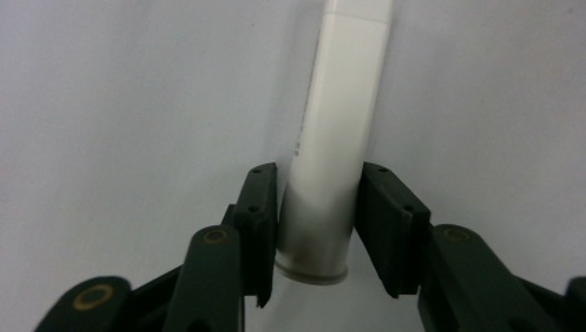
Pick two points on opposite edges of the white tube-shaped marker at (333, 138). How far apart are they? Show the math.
Real size ≈ 1.7 cm
Opposite edges: (302, 133), (365, 144)
Apparent size = √((365 - 302)² + (144 - 133)²) = 64 px
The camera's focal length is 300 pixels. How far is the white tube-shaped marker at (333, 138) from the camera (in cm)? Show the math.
Depth = focal length × real size / apparent size = 300 × 1.7 / 64 = 8.0 cm
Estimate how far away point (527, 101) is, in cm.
10.1
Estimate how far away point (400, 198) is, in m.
0.071
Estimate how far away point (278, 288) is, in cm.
11.9
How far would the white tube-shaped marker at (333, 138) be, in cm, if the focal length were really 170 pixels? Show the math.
Depth = focal length × real size / apparent size = 170 × 1.7 / 64 = 4.5 cm
